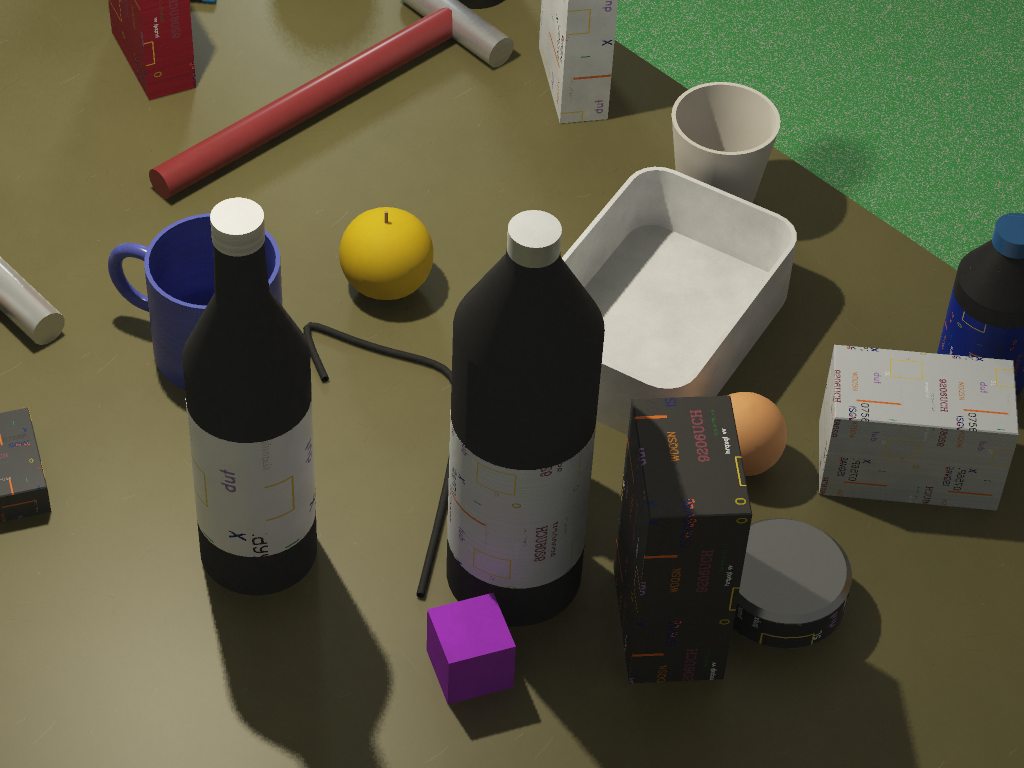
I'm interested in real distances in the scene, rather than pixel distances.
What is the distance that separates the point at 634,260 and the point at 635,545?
357 millimetres

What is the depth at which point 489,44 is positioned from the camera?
189.9cm

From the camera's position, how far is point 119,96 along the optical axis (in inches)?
73.93

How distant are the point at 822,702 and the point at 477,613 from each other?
0.224m

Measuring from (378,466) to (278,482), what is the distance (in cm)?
16.1

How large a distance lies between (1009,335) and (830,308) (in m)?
0.166

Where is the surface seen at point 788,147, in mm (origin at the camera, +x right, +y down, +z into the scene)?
(317, -271, 2787)

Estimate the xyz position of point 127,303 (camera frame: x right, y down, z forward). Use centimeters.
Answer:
(-27.3, -5.7, 173.0)

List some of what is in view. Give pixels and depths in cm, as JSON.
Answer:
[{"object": "hammer", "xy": [335, 89], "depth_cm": 186.2}]

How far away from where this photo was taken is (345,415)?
1.667 meters

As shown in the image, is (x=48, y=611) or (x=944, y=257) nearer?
(x=48, y=611)

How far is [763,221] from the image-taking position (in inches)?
68.49

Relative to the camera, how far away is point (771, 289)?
67.13 inches

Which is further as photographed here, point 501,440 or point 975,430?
point 975,430

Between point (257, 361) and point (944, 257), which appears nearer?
point (257, 361)

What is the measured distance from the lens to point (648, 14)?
2.938 meters

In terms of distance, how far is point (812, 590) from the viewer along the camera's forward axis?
5.042 ft

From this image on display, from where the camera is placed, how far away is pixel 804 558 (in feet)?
5.097
